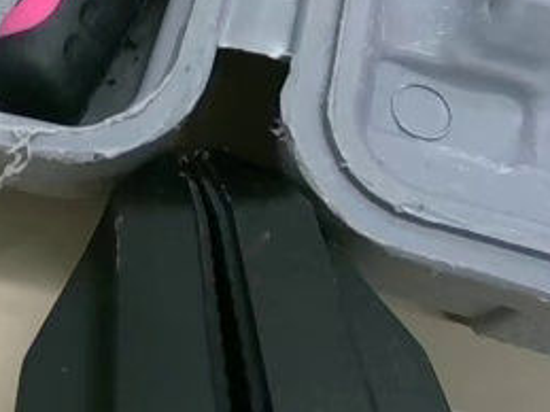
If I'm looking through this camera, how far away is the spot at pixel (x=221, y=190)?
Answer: 81 mm, roughly.
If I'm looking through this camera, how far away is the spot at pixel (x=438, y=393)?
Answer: 68 mm, roughly.
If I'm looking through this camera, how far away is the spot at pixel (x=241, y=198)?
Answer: 80 mm, roughly.
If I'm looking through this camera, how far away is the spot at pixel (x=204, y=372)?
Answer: 63 mm, roughly.
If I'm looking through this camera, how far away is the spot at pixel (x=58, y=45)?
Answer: 83 mm, roughly.
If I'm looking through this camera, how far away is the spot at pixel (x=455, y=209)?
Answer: 83 mm, roughly.
